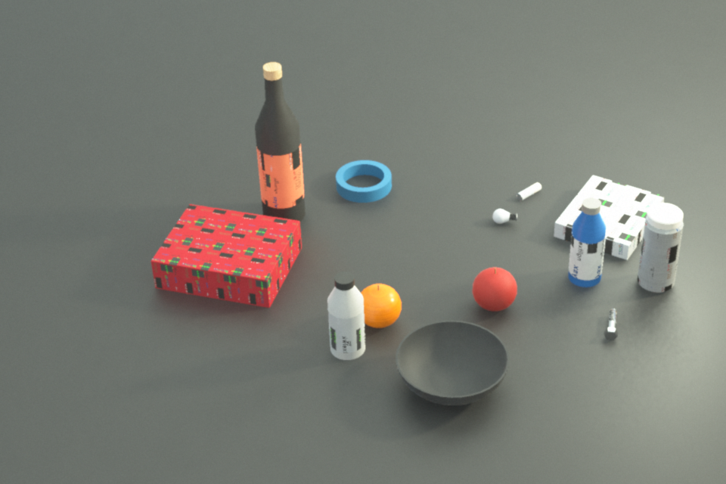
(1) What depth does the camera see the spot at column 558, row 226 at?
Solution: ~2.23 m
(2) From the camera's point of view, which is nearer: the spot at column 592, row 4 or the battery @ column 528, row 191?
Solution: the battery @ column 528, row 191
(3) How far from the camera would you say the bottle @ column 279, row 152 is?
Solution: ~2.20 m
